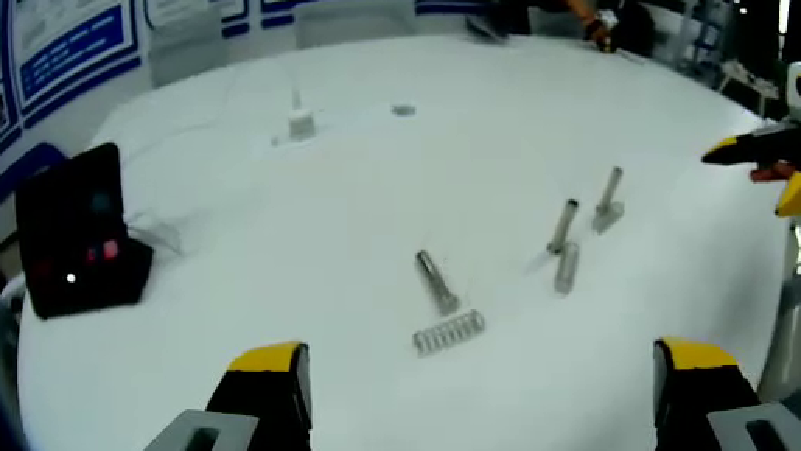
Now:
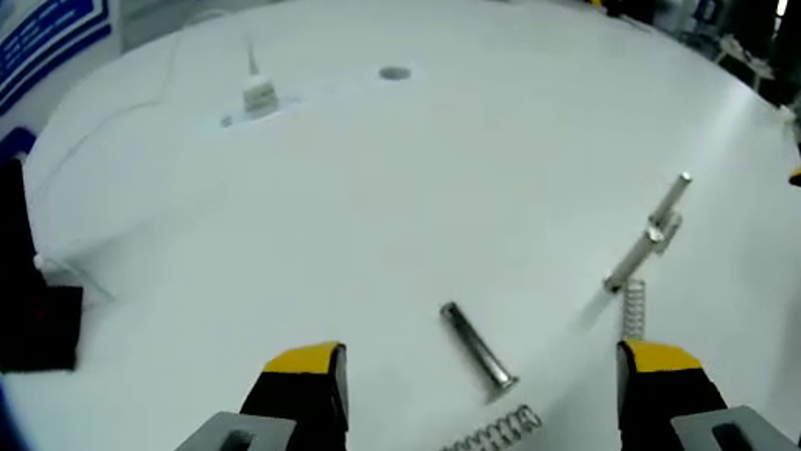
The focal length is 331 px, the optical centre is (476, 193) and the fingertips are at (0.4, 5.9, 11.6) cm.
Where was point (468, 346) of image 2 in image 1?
[432, 280]
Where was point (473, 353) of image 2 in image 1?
[434, 285]
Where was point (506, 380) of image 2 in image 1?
[455, 299]
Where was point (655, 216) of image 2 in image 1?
[601, 204]
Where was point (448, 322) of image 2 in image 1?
[421, 264]
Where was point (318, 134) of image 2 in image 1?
[347, 152]
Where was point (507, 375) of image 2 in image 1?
[455, 296]
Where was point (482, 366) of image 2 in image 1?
[439, 293]
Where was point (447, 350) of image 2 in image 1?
[421, 279]
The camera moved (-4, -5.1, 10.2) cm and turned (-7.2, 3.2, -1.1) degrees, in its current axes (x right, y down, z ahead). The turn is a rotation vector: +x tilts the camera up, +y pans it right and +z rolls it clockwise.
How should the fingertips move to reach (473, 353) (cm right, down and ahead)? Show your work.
Match in image 1: (434, 285)
Lens distortion: too large to triangulate
Estimated depth ≈ 16.1 cm
Right of the camera ≈ -0.2 cm
Down from the camera ≈ 8.5 cm
From the fingertips = (right, down, depth) − fingertips = (-0.2, 8.5, 16.1) − (0.4, 5.9, 11.6) = (-0.6, 2.6, 4.5) cm
Would the fingertips close on that exact spot? no
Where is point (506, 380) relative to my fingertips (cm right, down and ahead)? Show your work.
Match in image 1: (455, 299)
Lens distortion: too large to triangulate
Estimated depth ≈ 15.1 cm
Right of the camera ≈ 1.5 cm
Down from the camera ≈ 9.7 cm
From the fingertips = (right, down, depth) − fingertips = (1.5, 9.7, 15.1) − (0.4, 5.9, 11.6) = (1.1, 3.8, 3.5) cm
Would the fingertips close on that exact spot? no
